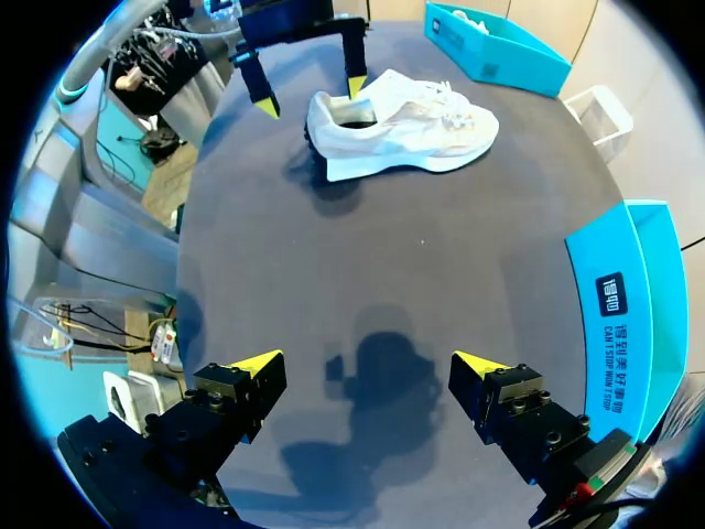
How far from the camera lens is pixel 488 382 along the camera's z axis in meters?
0.075

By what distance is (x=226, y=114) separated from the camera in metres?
0.391

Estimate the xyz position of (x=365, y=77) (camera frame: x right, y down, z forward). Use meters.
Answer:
(-0.003, -0.208, 0.186)

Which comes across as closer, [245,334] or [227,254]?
[245,334]

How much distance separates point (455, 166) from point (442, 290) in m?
0.180

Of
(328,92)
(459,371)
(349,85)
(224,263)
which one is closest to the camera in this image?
(459,371)

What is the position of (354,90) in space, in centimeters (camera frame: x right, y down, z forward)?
(-1.6, -20.1, 20.2)

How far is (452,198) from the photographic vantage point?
29.6 centimetres

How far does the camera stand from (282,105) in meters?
0.372

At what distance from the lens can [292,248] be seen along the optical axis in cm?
29.5

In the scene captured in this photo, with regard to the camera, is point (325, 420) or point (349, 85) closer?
point (349, 85)

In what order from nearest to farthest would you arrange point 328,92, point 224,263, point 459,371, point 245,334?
1. point 459,371
2. point 245,334
3. point 224,263
4. point 328,92

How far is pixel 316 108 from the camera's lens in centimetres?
21.4

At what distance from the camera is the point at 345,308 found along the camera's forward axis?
10.77 inches

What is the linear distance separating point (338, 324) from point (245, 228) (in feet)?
0.655

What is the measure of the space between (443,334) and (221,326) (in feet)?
0.980

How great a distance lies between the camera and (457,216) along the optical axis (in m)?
0.289

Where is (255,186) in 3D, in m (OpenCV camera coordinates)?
(-0.182, -0.136, 0.324)

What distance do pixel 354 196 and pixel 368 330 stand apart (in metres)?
0.176

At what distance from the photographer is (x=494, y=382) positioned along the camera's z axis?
71 mm

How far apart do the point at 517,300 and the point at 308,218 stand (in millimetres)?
301

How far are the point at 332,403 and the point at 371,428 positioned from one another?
0.191 feet
